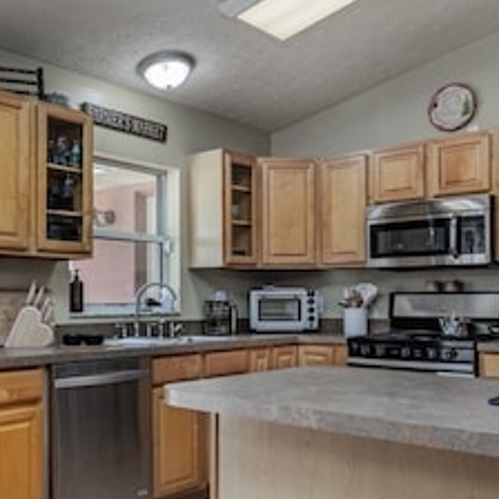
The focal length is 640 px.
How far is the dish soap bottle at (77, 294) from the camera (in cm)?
389.1
